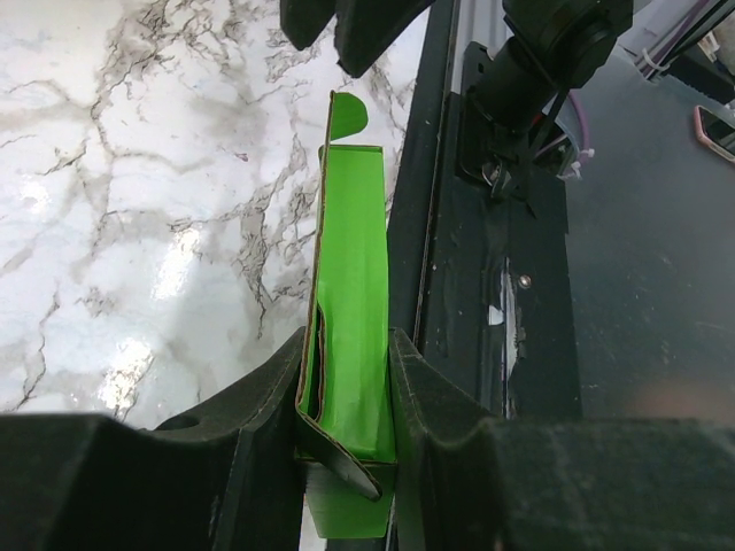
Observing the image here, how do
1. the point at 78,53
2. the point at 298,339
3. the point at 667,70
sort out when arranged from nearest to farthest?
the point at 298,339
the point at 78,53
the point at 667,70

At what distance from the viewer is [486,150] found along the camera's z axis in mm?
391

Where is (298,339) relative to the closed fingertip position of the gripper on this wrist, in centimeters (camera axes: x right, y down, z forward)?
(-1.4, -0.2, -2.0)

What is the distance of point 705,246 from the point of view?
1.561ft

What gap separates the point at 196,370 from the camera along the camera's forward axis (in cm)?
22.6

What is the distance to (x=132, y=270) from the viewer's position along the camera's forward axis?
0.24 m

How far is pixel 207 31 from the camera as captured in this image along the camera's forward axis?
0.34 metres

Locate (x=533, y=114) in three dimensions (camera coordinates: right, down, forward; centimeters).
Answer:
(14.4, -14.8, 39.5)

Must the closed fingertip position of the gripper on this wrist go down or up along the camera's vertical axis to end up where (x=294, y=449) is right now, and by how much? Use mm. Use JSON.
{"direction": "down", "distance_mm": 18}

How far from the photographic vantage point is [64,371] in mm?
203

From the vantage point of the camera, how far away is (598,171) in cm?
46.0

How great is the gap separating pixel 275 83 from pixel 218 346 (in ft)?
0.70

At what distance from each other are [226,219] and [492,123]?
26.1 cm

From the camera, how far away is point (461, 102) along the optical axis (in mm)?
421

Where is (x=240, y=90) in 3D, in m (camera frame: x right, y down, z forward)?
(-0.094, -0.138, 0.324)

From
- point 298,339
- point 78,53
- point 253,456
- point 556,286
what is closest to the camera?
point 253,456

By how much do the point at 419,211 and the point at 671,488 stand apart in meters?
0.32

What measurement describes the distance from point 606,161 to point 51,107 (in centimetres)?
49.1

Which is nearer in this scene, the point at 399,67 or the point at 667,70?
the point at 399,67

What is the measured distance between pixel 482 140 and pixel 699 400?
0.28 metres

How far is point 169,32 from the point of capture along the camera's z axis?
322 millimetres

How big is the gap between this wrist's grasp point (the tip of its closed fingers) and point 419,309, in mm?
160

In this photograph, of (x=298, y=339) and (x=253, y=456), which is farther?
(x=298, y=339)

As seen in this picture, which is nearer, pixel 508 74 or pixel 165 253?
pixel 165 253

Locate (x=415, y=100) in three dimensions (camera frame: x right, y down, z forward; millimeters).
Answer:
(40, -162, 403)

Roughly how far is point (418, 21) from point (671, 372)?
409mm

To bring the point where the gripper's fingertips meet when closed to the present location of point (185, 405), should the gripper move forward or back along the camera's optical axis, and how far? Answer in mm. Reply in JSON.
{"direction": "forward", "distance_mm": 67}
